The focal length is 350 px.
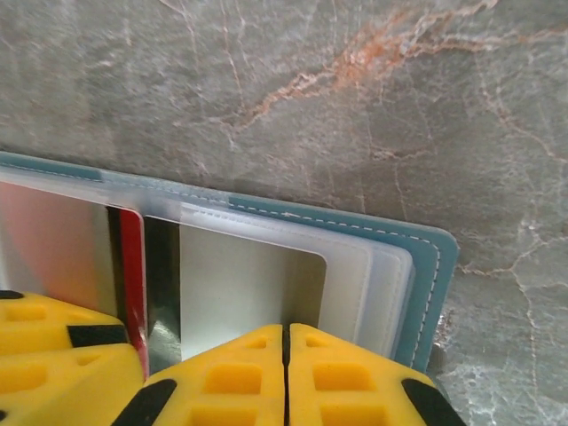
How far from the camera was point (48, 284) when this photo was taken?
117mm

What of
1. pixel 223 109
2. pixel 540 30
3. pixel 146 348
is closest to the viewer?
pixel 540 30

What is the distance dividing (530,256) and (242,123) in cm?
7.6

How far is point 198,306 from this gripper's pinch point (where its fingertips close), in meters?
0.028

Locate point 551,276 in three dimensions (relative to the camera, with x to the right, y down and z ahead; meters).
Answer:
(0.061, 0.015, 0.079)

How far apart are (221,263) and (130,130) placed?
4.7 centimetres

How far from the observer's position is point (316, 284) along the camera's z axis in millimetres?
89

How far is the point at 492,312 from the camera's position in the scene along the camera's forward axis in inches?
3.39

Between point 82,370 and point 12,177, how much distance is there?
0.225 feet

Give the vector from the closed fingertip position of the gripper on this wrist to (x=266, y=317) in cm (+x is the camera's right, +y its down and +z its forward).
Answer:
(-0.6, -0.6, 0.2)

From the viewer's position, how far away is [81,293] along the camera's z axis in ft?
0.371

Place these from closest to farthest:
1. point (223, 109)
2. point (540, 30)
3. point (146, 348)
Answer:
1. point (540, 30)
2. point (223, 109)
3. point (146, 348)

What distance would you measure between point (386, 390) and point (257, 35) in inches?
3.13

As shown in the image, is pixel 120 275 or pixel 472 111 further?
pixel 120 275

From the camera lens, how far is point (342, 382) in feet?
0.234

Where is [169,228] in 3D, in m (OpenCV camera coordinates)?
(-0.033, 0.005, 0.096)

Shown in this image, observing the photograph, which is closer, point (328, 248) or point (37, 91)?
point (328, 248)

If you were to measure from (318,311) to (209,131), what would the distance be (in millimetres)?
56

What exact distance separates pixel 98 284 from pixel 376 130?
9.6cm

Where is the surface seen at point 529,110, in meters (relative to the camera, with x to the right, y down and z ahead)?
(0.050, -0.020, 0.071)

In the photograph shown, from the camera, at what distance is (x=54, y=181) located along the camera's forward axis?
0.344 feet

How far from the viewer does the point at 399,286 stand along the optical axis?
84mm

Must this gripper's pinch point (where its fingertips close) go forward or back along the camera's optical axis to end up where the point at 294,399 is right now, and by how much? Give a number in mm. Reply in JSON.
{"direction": "back", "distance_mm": 36}

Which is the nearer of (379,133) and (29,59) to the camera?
(379,133)

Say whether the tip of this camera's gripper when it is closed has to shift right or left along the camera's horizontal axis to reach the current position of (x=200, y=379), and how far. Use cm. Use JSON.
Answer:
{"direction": "left", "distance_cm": 1.7}

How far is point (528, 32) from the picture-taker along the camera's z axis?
67 mm

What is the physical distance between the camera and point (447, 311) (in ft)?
0.293
